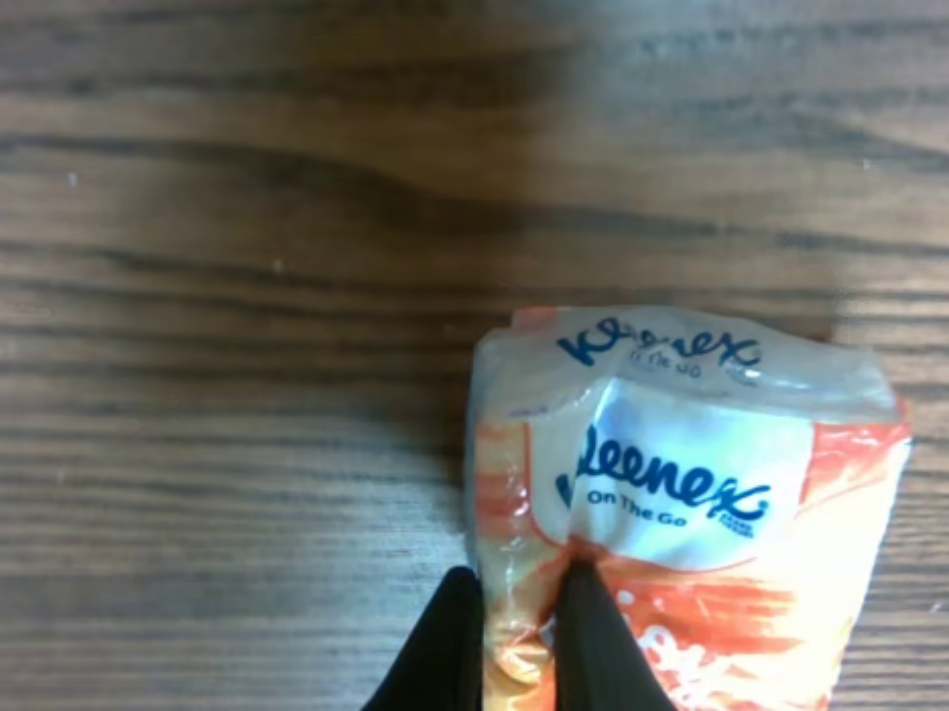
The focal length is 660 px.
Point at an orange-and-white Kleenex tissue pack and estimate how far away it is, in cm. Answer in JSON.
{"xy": [689, 456], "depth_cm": 8.1}
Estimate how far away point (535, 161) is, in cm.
8.1
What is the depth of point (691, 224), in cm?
8.6
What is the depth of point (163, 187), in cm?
8.0
